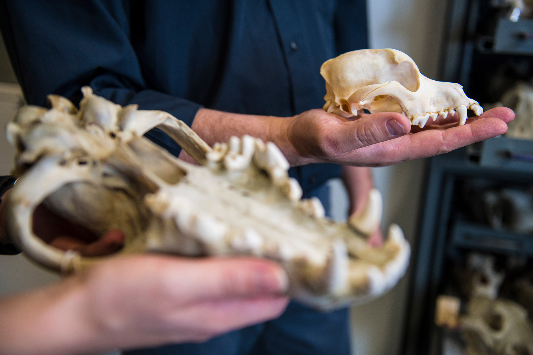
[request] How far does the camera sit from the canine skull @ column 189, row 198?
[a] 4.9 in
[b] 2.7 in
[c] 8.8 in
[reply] c
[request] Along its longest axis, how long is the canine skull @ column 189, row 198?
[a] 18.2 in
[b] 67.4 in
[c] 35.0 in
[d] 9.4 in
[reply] d
